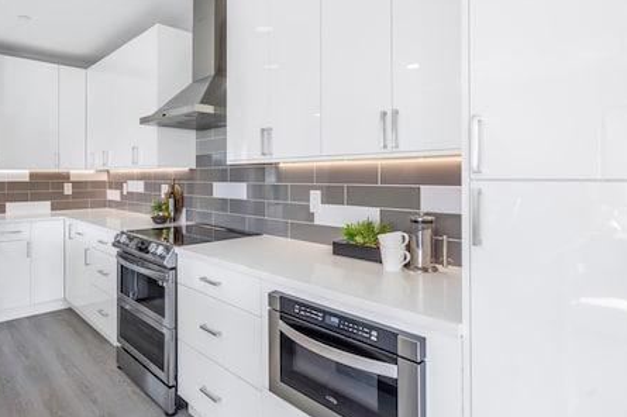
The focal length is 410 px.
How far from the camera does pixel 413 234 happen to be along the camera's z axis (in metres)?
1.80

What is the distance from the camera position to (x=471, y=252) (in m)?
1.15

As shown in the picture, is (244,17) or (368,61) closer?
(368,61)

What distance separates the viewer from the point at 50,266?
3493mm

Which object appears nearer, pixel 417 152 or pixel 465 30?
pixel 465 30

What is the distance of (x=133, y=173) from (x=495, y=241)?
364 cm

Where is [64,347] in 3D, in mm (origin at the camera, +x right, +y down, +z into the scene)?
(-1844, 1025, 2906)

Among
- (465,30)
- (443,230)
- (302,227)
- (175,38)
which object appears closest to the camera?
(465,30)

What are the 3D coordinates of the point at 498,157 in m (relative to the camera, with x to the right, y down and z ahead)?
(0.46, -0.13, 1.10)

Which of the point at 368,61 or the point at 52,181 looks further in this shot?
the point at 52,181

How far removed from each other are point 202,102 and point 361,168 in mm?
955

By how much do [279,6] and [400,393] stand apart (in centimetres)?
169

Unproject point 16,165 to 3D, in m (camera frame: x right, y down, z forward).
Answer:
(-2.68, -0.38, 3.39)

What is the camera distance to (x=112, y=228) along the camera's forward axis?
2.80 m

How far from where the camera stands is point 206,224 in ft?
9.92

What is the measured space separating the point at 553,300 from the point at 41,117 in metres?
4.06

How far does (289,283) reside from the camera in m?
1.56

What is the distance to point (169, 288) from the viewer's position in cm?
212

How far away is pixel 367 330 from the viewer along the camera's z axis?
1336 millimetres

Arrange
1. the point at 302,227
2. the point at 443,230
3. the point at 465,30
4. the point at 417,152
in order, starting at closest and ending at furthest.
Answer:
the point at 465,30 < the point at 417,152 < the point at 443,230 < the point at 302,227

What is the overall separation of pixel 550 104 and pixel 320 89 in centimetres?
97

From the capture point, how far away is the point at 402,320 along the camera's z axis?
128 centimetres

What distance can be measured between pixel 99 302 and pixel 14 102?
1979 millimetres
